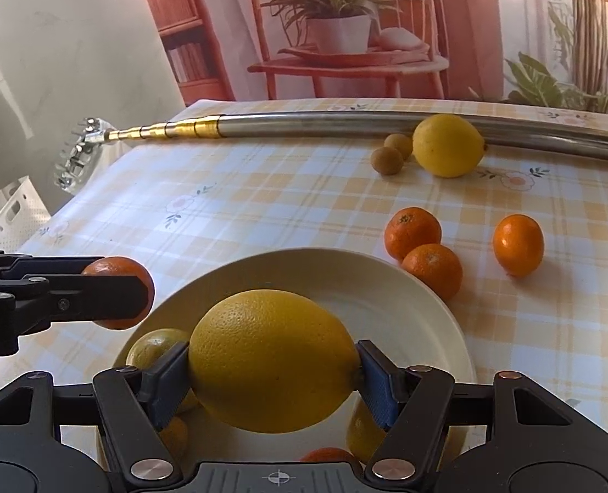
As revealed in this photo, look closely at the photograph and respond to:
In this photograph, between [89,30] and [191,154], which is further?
[89,30]

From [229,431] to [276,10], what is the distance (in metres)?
0.85

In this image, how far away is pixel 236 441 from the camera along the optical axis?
19.8 centimetres

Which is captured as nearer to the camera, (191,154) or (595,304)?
(595,304)

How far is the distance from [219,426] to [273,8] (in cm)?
85.6

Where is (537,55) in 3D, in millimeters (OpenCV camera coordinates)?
(437, -352, 612)

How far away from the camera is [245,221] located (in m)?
0.36

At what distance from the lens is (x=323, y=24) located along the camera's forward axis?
0.78 m

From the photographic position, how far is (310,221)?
338mm

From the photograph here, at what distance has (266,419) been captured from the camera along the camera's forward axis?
0.384 feet

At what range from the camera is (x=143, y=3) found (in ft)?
3.54

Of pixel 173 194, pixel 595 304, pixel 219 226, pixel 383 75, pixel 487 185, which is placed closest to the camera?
pixel 595 304

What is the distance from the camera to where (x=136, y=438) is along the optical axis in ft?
0.20

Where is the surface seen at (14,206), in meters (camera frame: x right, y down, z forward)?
(-0.872, -0.127, 1.020)

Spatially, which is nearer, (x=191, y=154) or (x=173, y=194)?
(x=173, y=194)

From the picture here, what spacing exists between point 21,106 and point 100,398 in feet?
4.88

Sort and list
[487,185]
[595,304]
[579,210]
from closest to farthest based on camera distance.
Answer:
[595,304]
[579,210]
[487,185]

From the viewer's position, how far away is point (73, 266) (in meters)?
0.18

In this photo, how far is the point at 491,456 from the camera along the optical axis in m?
0.06

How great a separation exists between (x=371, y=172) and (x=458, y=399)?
0.31 meters

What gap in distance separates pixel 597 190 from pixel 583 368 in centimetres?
18.6

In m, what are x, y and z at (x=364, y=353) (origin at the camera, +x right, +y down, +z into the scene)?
(0.019, 0.034, 0.127)

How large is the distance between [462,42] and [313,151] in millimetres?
480
